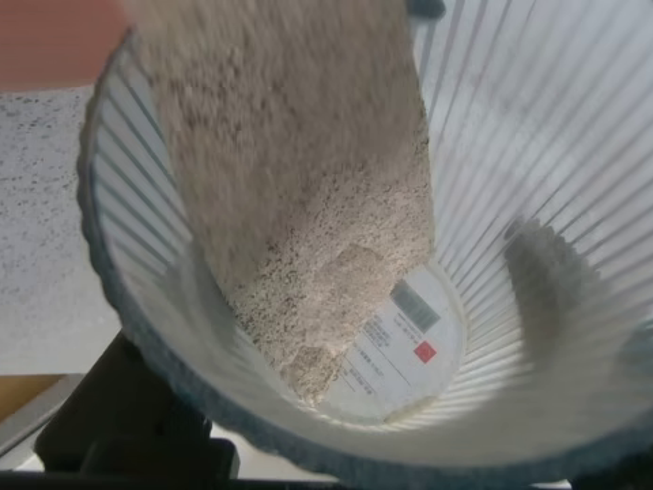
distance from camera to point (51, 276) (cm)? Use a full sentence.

The camera is separated from point (51, 276) by 35.1 centimetres.

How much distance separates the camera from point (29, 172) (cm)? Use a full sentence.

The camera sees point (29, 172) at a depth of 23.0 centimetres.

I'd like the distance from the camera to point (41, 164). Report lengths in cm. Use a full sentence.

The camera is separated from point (41, 164) by 23.1 centimetres.

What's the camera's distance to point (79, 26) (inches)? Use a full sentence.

The depth of point (79, 26) is 3.8 inches.

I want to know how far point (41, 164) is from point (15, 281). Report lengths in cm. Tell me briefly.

Straight-line distance, point (41, 164) to point (15, 281): 13.1 centimetres.

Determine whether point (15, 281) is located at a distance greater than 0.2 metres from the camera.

yep

